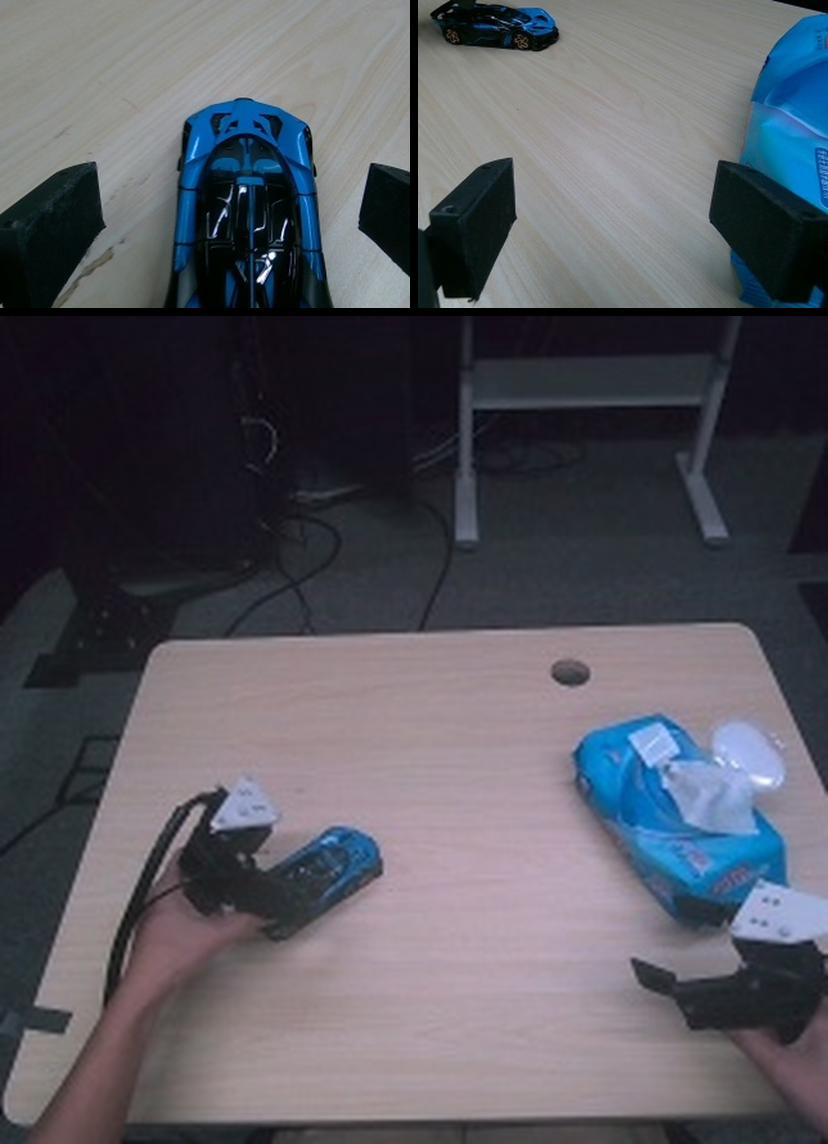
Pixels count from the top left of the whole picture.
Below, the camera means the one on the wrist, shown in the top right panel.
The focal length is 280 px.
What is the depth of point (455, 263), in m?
0.065
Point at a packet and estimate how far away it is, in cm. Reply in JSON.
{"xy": [808, 129], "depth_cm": 14.3}
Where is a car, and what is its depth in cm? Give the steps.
Position in the image: (496, 24)
Opposite edges: (433, 20), (558, 30)
Apparent span = √((558 − 433)² + (30 − 20)²) = 125 px
Actual span ≈ 15.6 cm
Distance = focal length × actual span / apparent span = 280 × 15.6 / 125 = 34.9 cm
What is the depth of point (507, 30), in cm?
32.1
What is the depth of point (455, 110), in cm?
25.2
